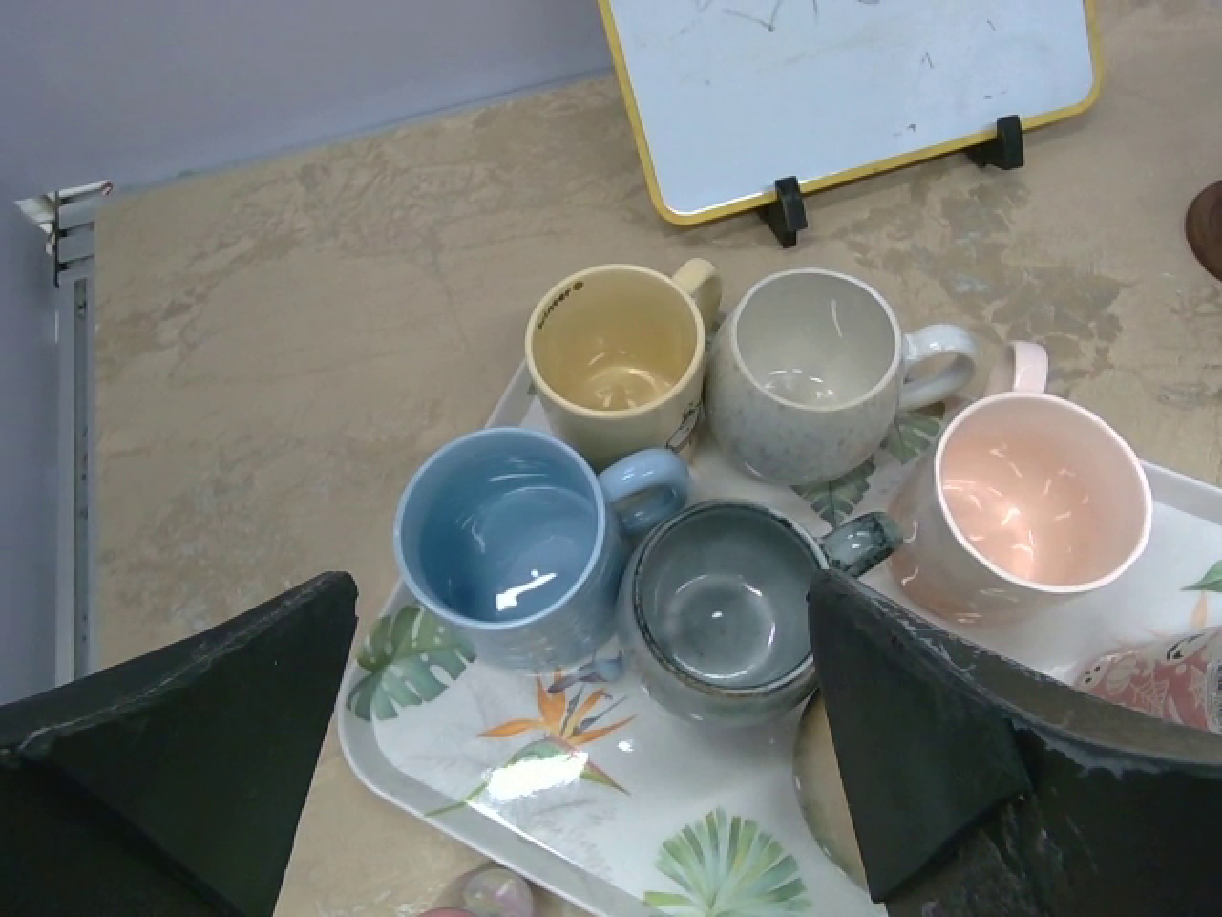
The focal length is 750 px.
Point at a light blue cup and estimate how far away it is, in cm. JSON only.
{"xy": [510, 535], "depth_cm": 38.5}
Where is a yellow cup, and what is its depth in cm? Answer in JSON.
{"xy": [617, 335], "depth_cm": 37.6}
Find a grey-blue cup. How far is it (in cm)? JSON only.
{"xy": [715, 631], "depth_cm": 35.8}
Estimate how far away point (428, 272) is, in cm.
47.4
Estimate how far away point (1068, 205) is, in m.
0.47
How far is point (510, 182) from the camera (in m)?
0.50
